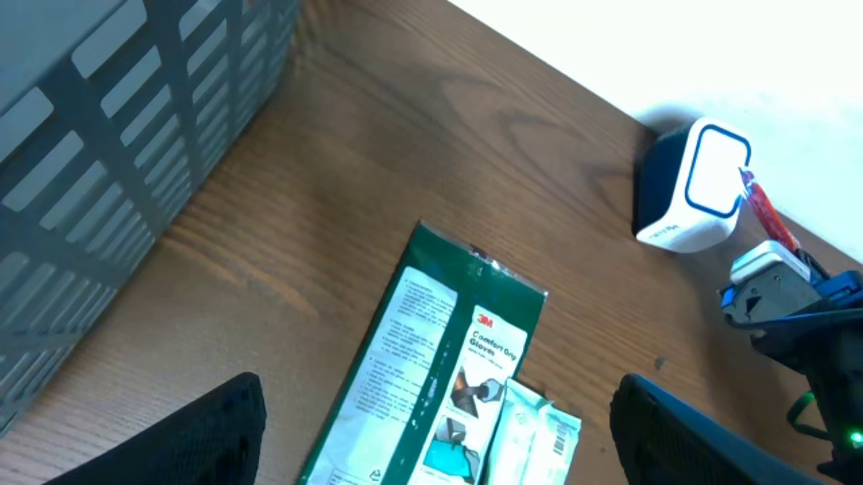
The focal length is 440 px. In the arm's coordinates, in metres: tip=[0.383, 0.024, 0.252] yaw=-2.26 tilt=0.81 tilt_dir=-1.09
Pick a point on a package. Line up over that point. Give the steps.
Package: pixel (411, 419)
Where the gripper would land: (300, 374)
Gap right in the image ≈ 0.083 m
Gap up in the image ≈ -0.034 m
Image right, in the arm's axes = (cos(yaw), sin(yaw)) = (cos(-2.26), sin(-2.26)) = (-0.636, -0.772)
Image up, in the arm's axes = (-sin(yaw), cos(yaw)) = (0.772, -0.636)
Move = gap right · image right + gap up · image up = 0.083 · (-0.636, -0.772) + (-0.034) · (0.772, -0.636) = (-0.079, -0.042) m
New position = tip + move = (0.383, 0.024) + (-0.079, -0.042) = (0.304, -0.018) m
Length of the move = √((-0.079)² + (-0.042)²) = 0.089 m
Lined up before the move (within 0.02 m)? 0.089 ≥ 0.02, so no
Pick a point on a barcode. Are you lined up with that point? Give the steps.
Barcode: pixel (561, 426)
Where the gripper would land: (300, 374)
Gap right in the image ≈ 0.222 m
Gap up in the image ≈ -0.044 m
Image right, in the arm's axes = (cos(yaw), sin(yaw)) = (cos(-2.26), sin(-2.26)) = (-0.636, -0.772)
Image up, in the arm's axes = (-sin(yaw), cos(yaw)) = (0.772, -0.636)
Move = gap right · image right + gap up · image up = 0.222 · (-0.636, -0.772) + (-0.044) · (0.772, -0.636) = (-0.175, -0.143) m
New position = tip + move = (0.383, 0.024) + (-0.175, -0.143) = (0.208, -0.119) m
Length of the move = √((-0.175)² + (-0.143)²) = 0.226 m
Lined up (within 0.02 m)? 0.226 ≥ 0.02, so no
